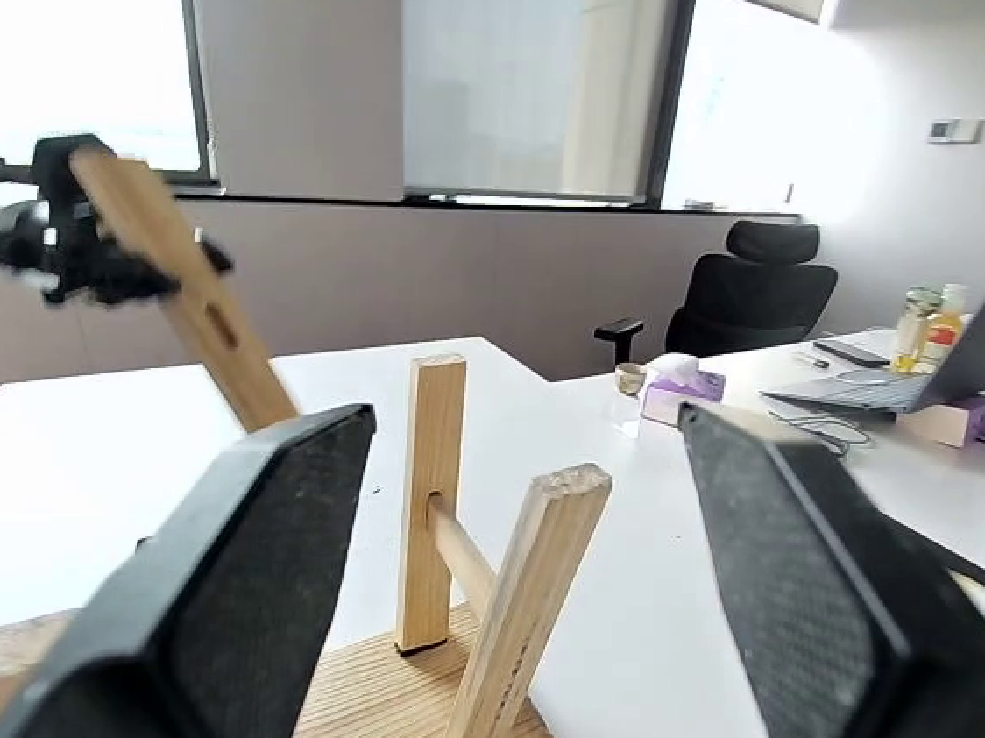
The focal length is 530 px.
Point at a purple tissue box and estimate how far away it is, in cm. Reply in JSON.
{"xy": [663, 397], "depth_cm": 79.9}
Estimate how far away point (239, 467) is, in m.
0.071
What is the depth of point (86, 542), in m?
0.480
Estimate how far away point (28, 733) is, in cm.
4.3
